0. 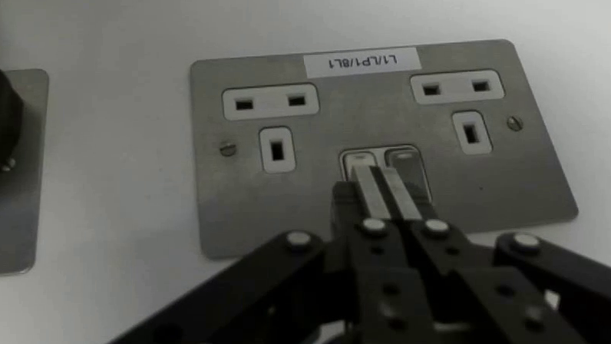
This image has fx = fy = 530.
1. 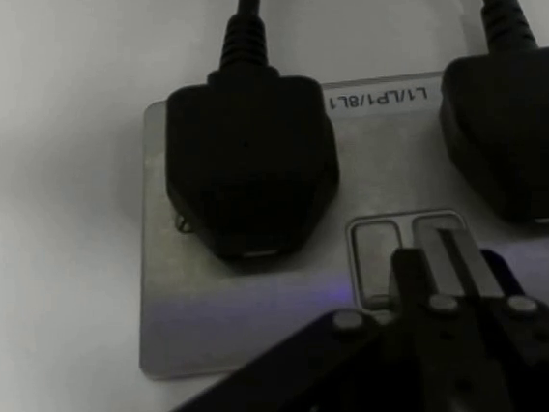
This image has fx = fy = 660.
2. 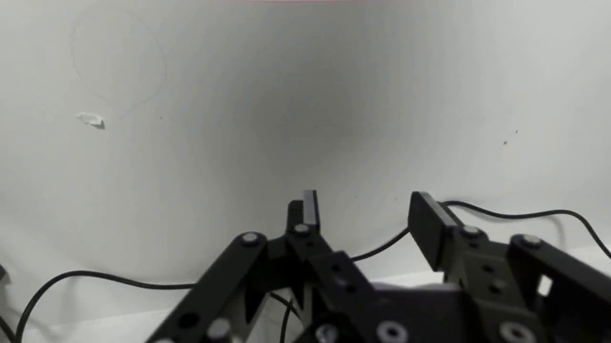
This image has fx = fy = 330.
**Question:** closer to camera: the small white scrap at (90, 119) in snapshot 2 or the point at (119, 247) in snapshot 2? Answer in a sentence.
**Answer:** Between the small white scrap at (90, 119) in snapshot 2 and the point at (119, 247) in snapshot 2, the one more in the foreground is the small white scrap at (90, 119) in snapshot 2.

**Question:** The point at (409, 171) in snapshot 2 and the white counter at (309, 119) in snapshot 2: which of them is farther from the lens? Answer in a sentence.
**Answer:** Of the two, the point at (409, 171) in snapshot 2 and the white counter at (309, 119) in snapshot 2, the farther is the point at (409, 171) in snapshot 2.

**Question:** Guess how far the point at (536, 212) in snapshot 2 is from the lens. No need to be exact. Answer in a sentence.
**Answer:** The camera is separated from the point at (536, 212) in snapshot 2 by 52cm.

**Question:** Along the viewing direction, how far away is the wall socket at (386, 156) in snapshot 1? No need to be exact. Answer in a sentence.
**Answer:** As far as I can tell, the wall socket at (386, 156) in snapshot 1 is 19cm from the camera.

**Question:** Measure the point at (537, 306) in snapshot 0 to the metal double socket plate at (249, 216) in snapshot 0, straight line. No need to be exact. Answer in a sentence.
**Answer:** The Euclidean distance from the point at (537, 306) in snapshot 0 to the metal double socket plate at (249, 216) in snapshot 0 measures 12cm.

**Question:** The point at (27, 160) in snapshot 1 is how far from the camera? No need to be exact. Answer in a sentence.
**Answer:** From the lens, the point at (27, 160) in snapshot 1 is about 21cm away.

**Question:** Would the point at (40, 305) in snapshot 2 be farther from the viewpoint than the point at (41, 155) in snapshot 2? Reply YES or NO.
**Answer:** YES

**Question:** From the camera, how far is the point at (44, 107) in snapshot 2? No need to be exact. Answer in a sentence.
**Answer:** The distance between the lens and the point at (44, 107) in snapshot 2 is 33cm.

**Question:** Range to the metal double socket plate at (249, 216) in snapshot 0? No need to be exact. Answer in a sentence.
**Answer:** Looking through the camera, the metal double socket plate at (249, 216) in snapshot 0 is about 20cm away.

